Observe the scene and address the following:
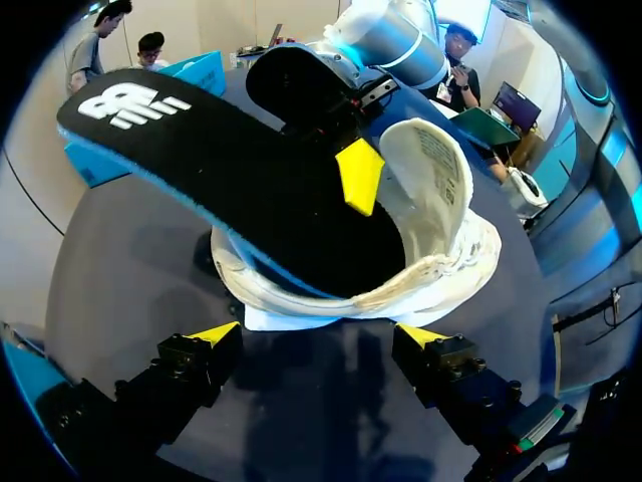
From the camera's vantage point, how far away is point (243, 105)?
390 mm

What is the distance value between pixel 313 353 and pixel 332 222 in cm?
12.8

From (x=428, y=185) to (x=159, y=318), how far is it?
0.873ft

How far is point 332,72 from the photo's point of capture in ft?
0.42

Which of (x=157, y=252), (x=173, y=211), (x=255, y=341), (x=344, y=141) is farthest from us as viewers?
(x=173, y=211)

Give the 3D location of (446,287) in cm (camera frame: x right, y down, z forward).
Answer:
(10.5, 3.4, 15.0)

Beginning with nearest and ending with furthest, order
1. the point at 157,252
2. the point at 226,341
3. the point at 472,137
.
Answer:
the point at 226,341 < the point at 157,252 < the point at 472,137

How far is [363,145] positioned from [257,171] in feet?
0.22

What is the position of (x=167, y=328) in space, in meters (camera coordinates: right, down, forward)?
(-0.157, 0.086, 0.166)

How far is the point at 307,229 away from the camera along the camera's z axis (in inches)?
3.55

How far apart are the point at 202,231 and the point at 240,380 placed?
0.17 m

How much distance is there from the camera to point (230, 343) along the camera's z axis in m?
0.09

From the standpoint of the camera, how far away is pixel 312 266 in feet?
0.29

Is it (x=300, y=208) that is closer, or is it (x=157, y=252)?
(x=300, y=208)

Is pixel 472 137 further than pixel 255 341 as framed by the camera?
Yes

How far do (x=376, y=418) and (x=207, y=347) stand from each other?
16.9 centimetres

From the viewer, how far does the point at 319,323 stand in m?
0.17

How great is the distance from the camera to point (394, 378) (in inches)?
6.33

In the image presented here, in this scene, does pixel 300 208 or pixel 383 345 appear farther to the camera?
pixel 383 345

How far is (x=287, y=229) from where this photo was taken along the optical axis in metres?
0.08

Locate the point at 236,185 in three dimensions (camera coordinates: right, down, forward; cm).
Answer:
(-3.1, -2.2, 7.2)

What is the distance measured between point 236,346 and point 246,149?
0.305 ft

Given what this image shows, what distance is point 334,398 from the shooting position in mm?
151
